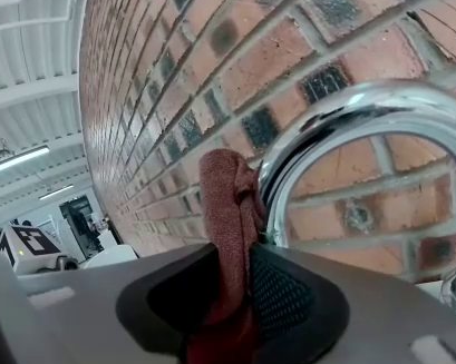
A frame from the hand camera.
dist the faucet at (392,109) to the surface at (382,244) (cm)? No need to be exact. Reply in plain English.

The faucet at (392,109) and the surface at (382,244) are 16 centimetres apart.

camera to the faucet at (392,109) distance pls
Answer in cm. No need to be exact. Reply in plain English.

From where the picture was taken, the faucet at (392,109) is about 4 centimetres away.

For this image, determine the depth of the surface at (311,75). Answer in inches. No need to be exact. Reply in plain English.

Looking through the camera, the surface at (311,75) is about 5 inches away.

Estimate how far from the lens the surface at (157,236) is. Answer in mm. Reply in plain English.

From where the picture was taken, the surface at (157,236) is about 691 millimetres away.

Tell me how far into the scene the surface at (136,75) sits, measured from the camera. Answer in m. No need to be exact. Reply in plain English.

From the viewpoint of this photo, the surface at (136,75) is 0.32 metres away.

